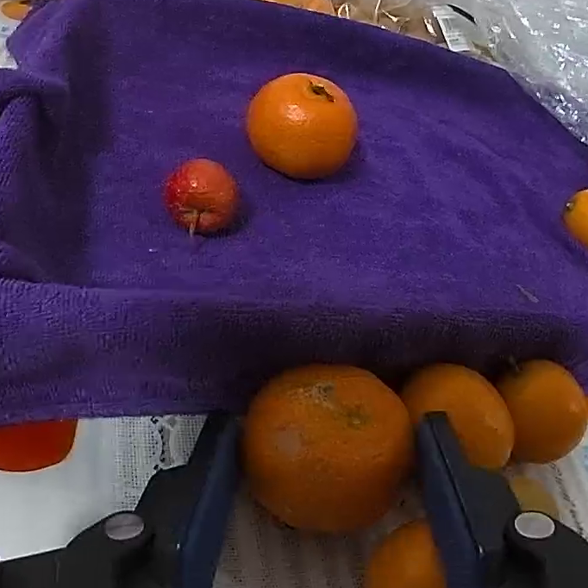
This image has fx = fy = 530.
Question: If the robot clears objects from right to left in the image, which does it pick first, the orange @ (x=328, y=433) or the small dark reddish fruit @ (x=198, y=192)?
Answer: The orange

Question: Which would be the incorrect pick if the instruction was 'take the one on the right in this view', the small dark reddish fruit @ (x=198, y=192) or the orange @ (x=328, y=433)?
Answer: The small dark reddish fruit

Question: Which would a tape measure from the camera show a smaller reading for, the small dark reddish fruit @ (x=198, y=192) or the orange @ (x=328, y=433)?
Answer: The orange

